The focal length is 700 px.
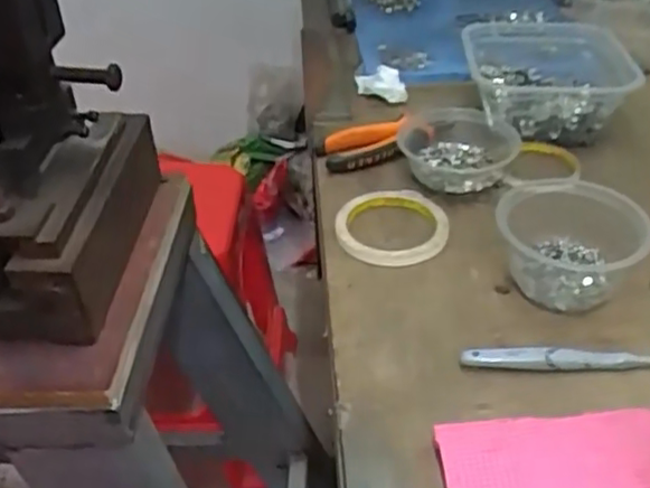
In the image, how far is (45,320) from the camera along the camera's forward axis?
1.870 feet

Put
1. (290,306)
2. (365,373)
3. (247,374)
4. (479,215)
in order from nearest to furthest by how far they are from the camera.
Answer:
(365,373), (479,215), (247,374), (290,306)

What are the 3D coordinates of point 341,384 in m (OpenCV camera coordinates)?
(0.012, 0.097, 0.488)

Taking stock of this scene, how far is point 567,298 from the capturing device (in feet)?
1.706

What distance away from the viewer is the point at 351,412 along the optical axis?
0.464 m

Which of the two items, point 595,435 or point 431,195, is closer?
point 595,435

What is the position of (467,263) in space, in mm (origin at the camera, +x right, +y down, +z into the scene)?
(115, 16, 561)

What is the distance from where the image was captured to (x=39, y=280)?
52.5 cm

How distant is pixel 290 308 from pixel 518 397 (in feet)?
3.948

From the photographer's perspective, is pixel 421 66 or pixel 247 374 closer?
pixel 421 66

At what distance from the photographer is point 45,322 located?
57.2cm

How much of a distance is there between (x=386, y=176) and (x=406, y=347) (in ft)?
0.748

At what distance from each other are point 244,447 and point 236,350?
27.9cm

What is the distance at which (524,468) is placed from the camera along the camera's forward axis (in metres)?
0.408

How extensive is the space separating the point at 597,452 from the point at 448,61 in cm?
52.5

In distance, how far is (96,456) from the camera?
61.9 centimetres

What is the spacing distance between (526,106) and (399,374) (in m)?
0.363

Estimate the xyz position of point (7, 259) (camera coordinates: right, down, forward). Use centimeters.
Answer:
(-22.8, 1.0, 53.6)

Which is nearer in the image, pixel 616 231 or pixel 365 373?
pixel 365 373

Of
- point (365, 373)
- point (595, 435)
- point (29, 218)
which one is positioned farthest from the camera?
point (29, 218)

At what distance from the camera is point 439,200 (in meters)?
0.641

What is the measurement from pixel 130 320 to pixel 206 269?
0.223m

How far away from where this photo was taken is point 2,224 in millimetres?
534
